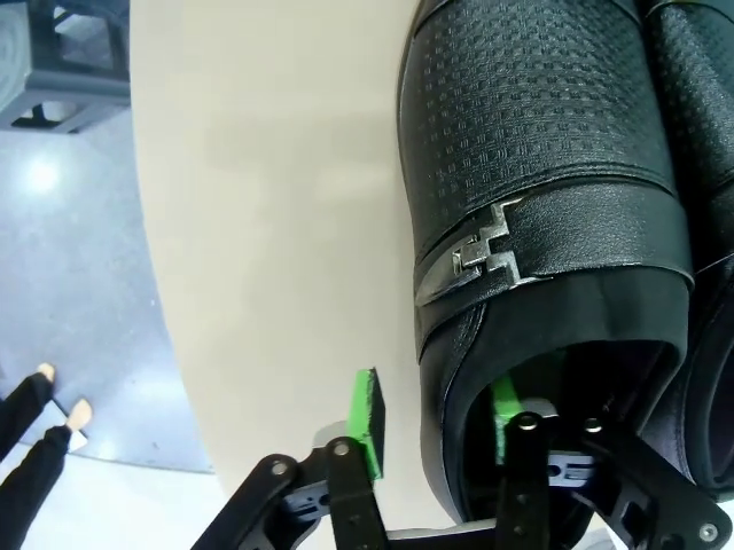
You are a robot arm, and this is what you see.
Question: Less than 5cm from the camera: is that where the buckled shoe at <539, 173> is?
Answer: No

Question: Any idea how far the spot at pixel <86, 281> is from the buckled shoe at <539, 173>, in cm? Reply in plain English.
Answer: Straight line: 142.2cm.

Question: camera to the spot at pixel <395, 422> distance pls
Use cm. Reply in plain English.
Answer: Estimated at 20.8cm.

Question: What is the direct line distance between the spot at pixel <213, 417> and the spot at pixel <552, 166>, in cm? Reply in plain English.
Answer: Just about 19.9cm.

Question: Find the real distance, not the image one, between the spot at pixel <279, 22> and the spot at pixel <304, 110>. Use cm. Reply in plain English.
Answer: I'd say 4.0cm.

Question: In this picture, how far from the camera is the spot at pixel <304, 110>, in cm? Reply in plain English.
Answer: Around 15.5cm.

